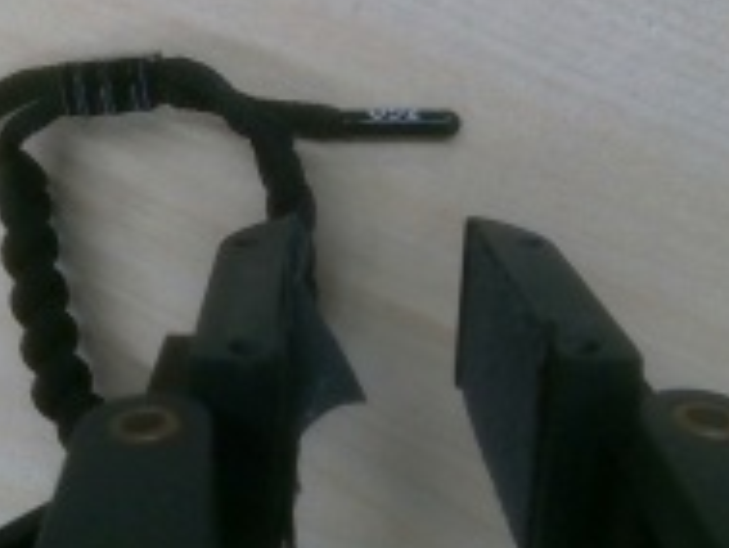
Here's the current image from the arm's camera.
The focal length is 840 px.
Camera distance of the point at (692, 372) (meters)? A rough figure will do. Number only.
0.14
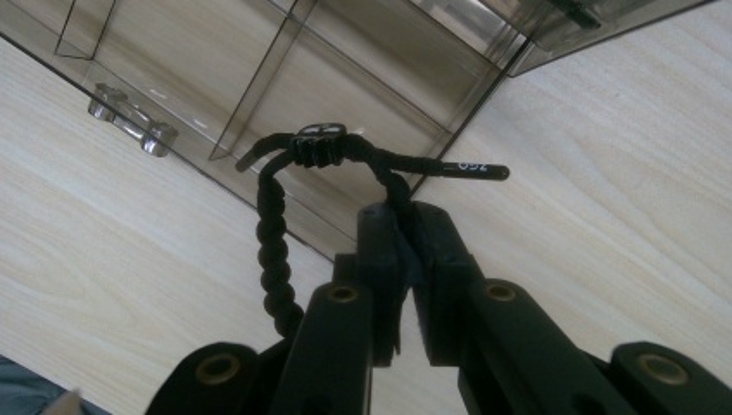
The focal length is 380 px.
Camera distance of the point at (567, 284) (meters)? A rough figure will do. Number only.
0.17
